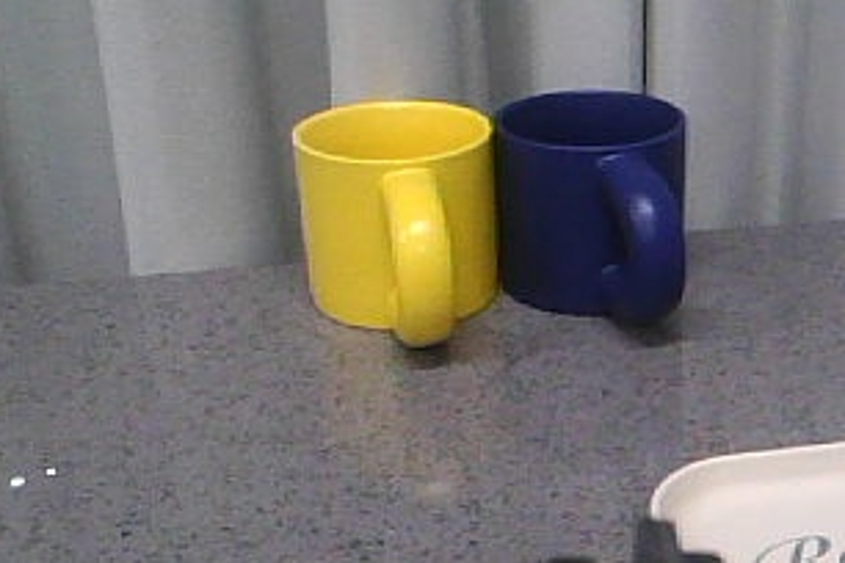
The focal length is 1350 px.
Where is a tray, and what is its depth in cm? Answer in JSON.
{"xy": [804, 522], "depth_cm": 46.4}
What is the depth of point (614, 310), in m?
0.598
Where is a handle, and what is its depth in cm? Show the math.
Location: (412, 197)
Edges: (412, 168), (427, 344)
Size in pixels = sqrt((427 - 412)^2 + (344 - 168)^2) = 177 px
Real size: about 7.4 cm
Depth = focal length * real size / size in pixels = 1350 * 7.4 / 177 = 56.4 cm
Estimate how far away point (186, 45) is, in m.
0.621
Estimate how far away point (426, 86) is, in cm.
65.1
